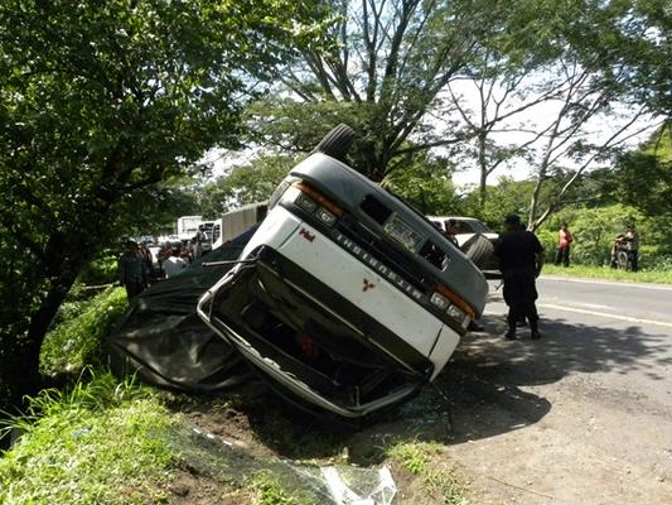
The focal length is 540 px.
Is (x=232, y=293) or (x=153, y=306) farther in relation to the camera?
(x=153, y=306)

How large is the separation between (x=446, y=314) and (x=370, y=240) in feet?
2.76

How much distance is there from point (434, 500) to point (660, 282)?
12237 millimetres

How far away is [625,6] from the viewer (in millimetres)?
16614

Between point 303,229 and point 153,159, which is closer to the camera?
point 303,229

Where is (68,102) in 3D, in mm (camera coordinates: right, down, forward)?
(-2959, -1655, 6048)

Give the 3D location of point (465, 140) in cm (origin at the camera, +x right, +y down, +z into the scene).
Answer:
(471, -404, 1945)

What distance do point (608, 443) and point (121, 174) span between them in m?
6.72

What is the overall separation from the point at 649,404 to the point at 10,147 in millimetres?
7208

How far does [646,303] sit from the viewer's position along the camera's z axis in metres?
9.40

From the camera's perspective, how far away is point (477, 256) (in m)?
5.61

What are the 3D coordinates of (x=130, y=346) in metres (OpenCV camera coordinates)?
(-2.07, 0.95, 5.49)

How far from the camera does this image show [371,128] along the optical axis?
1707 centimetres

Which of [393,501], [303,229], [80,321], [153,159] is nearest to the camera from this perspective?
[393,501]

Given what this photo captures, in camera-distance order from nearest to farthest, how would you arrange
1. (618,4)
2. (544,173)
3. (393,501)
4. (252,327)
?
(393,501) < (252,327) < (618,4) < (544,173)

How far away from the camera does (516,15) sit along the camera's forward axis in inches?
671

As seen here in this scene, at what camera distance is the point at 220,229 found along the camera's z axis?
23.6 m

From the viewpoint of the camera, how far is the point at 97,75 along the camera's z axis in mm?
6337

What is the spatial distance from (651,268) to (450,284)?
1528 cm

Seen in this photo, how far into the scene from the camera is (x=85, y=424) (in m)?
4.18

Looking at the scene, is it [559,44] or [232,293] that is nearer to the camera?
[232,293]

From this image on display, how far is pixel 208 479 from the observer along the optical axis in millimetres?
3398

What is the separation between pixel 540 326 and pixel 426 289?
4376 millimetres
